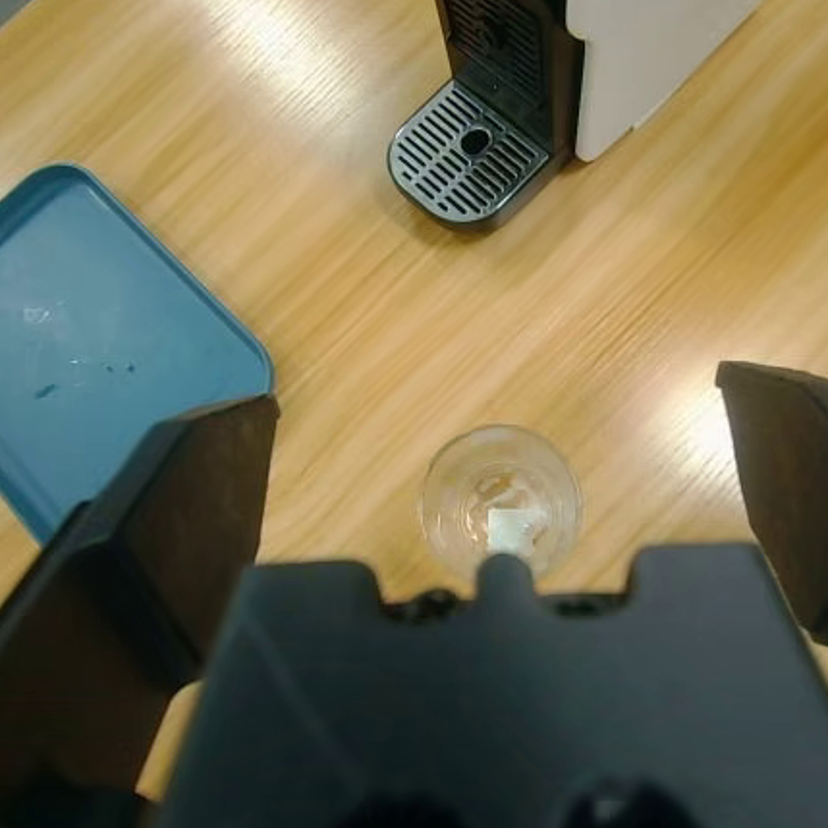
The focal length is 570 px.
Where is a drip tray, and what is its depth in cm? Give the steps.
Pixel: (458, 159)
Endpoints: (411, 119), (510, 202)
Span in the image = √((510 - 411)² + (202 - 119)²) = 129 px
Actual span ≈ 8.3 cm
Distance from the camera = focal length · actual span / span in the image = 570 · 8.3 / 129 = 36.7 cm
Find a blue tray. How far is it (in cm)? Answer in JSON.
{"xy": [55, 332], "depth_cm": 36.6}
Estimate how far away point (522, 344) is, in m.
0.347
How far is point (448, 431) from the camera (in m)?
0.340
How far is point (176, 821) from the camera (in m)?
0.041
